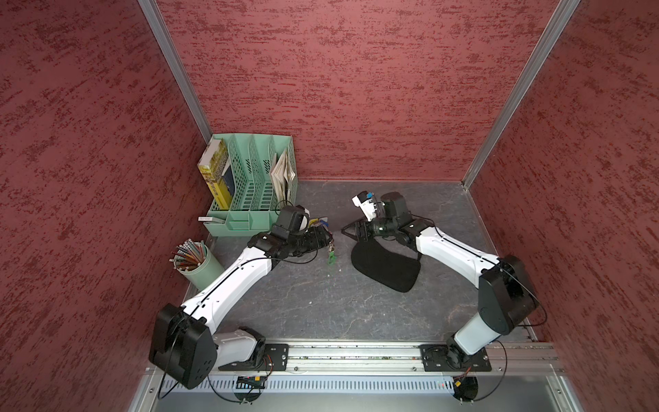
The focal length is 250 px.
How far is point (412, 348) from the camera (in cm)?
78.8
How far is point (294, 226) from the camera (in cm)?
63.9
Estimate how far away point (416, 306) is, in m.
0.86
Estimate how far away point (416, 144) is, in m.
1.11
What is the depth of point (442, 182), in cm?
123.9
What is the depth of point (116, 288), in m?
0.63
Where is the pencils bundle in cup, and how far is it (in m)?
(187, 255), 0.825 m
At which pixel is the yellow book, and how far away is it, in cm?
(212, 163), 92.9 cm
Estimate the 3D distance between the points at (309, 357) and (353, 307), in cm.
20.6
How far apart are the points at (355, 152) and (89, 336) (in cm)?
101.4
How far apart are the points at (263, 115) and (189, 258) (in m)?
0.60
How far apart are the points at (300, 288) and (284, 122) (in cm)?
65.6
